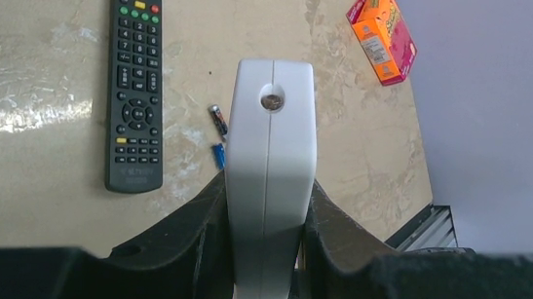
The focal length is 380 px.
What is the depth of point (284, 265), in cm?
11.3
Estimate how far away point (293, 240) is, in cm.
10.2
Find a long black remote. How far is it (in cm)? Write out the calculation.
Pixel: (133, 111)
Edge pixels: (108, 87), (161, 87)
Apparent size = 161 − 108 = 53 px
Real size ≈ 4.4 cm
Distance from the camera = focal length × real size ÷ apparent size = 380 × 4.4 ÷ 53 = 31.5 cm
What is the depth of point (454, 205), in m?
0.801
